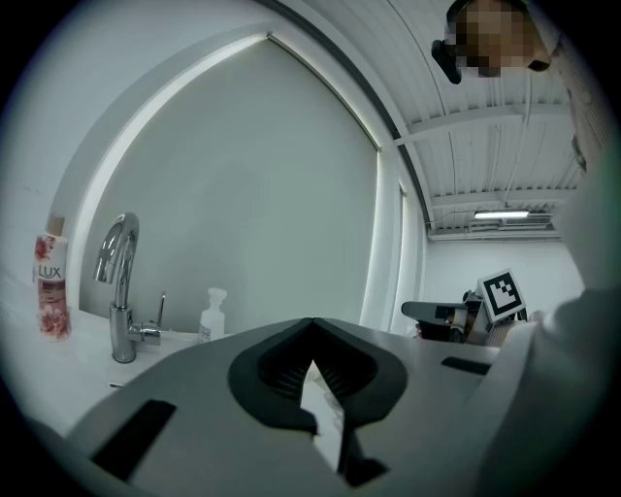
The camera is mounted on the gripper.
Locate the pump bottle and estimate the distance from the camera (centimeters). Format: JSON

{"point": [211, 314], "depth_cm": 24.0}

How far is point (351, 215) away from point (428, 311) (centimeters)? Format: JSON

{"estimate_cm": 83.1}

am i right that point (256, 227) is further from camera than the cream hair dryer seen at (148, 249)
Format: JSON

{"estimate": null}

